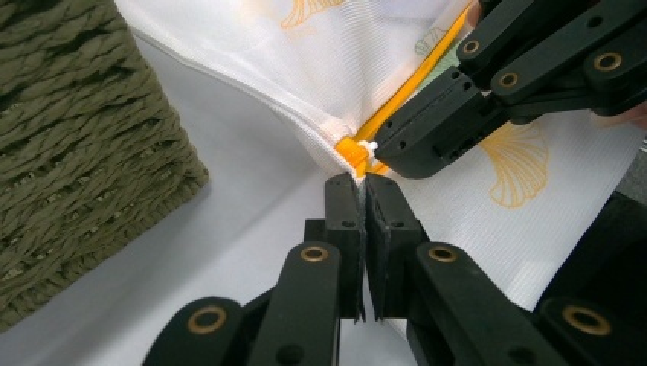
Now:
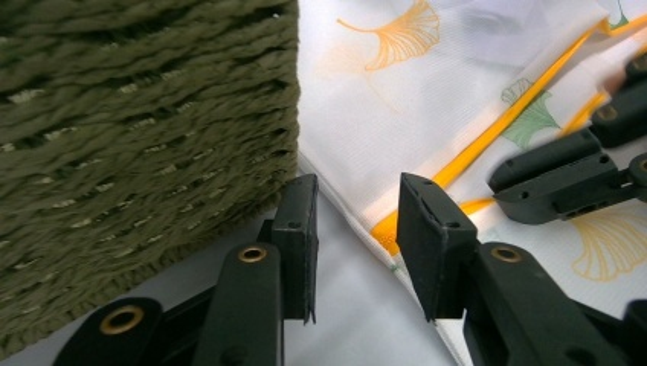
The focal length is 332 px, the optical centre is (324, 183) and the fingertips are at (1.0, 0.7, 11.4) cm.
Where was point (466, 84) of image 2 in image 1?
[378, 41]
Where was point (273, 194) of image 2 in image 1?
[180, 187]
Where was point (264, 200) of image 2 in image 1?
[171, 194]
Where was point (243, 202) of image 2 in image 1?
[143, 200]
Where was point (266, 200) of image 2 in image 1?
[173, 194]
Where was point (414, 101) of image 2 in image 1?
[336, 55]
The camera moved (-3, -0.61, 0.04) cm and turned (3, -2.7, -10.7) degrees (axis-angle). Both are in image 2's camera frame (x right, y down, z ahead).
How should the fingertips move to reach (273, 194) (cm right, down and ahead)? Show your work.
Same point in image 1: (180, 187)
Lens distortion: small
Without the rotation = (180, 187) rotated by (-3, 2.7, 10.7) degrees = (198, 179)
Parallax in x = 198 - 273 = -75 px
Pixels from centre = 198 - 324 = -126 px
Depth = (focal length × move right - pixels from centre × move ahead) / parallax = (332 × (-3) - (-126) × 0.04) / (-75) = (-996 - (-5.04)) / (-75) = -990.96 / (-75) = 13.2 cm
Right of the camera = (x - centre x) × depth / focal length = (273 - 324) × 13.2 / 332 = -2.0 cm
Down from the camera = (y - centre y) × depth / focal length = (194 - 183) × 13.2 / 332 = 0.4 cm
Offset = (right, down, depth) - fingertips = (-2.0, 0.4, 13.2) - (1.0, 0.7, 11.4) = (-3.0, -0.3, 1.8) cm
Between the fingers? no
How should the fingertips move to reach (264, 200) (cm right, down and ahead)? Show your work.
Same point in image 1: (171, 194)
Lens distortion: small
Without the rotation = (171, 194) rotated by (-3, 2.7, 10.7) degrees = (188, 184)
Parallax in x = 188 - 264 = -76 px
Pixels from centre = 188 - 324 = -136 px
Depth = (focal length × move right - pixels from centre × move ahead) / parallax = (332 × (-3) - (-136) × 0.04) / (-76) = (-996 - (-5.44)) / (-76) = -990.56 / (-76) = 13.0 cm
Right of the camera = (x - centre x) × depth / focal length = (264 - 324) × 13.0 / 332 = -2.3 cm
Down from the camera = (y - centre y) × depth / focal length = (200 - 183) × 13.0 / 332 = 0.7 cm
Offset = (right, down, depth) - fingertips = (-2.3, 0.7, 13.0) - (1.0, 0.7, 11.4) = (-3.3, 0.0, 1.6) cm
Between the fingers? no
